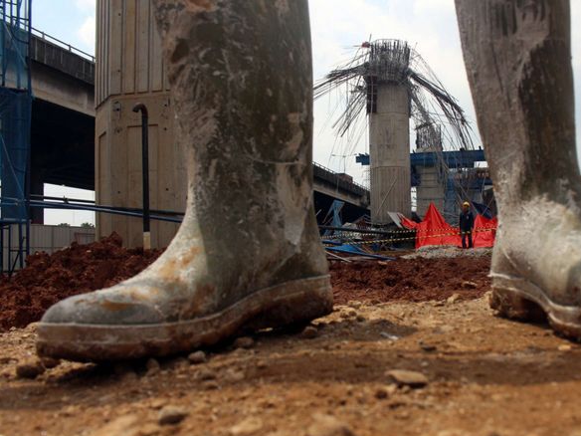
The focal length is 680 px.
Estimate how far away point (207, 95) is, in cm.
71.0
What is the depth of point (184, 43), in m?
0.712
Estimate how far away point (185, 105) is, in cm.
72.3
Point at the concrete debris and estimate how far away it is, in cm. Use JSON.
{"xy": [332, 434], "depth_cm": 47.4}
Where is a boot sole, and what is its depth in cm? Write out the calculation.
Location: (191, 329)
Opposite edges: (38, 353), (332, 298)
Span in the image = √((332 − 38)² + (353 − 298)²) = 299 px
Actual span ≈ 28.1 cm
Distance from the camera = focal length × actual span / span in the image = 680 × 28.1 / 299 = 63.9 cm
